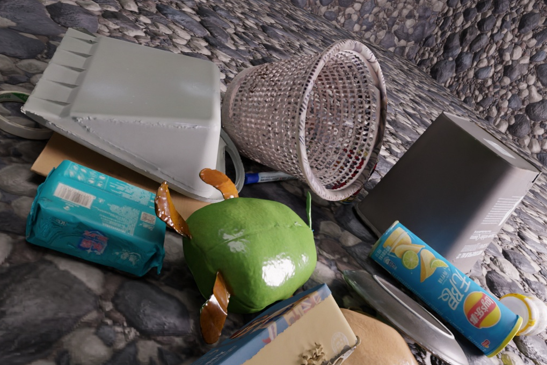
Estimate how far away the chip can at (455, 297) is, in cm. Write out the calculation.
Edges: (383, 233), (510, 341)
Physical size across the view: about 23.7 cm
Size in pixels = sqrt((510 - 383)^2 + (341 - 233)^2) = 167 px
Focal length: about 490 px
Depth = focal length * physical size / size in pixels = 490 * 23.7 / 167 = 69.5 cm
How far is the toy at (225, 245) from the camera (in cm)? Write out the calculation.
Edges: (203, 168), (258, 311)
Physical size across the view: about 16.3 cm
Size in pixels = sqrt((258 - 203)^2 + (311 - 168)^2) = 153 px
Depth = focal length * physical size / size in pixels = 490 * 16.3 / 153 = 52.2 cm
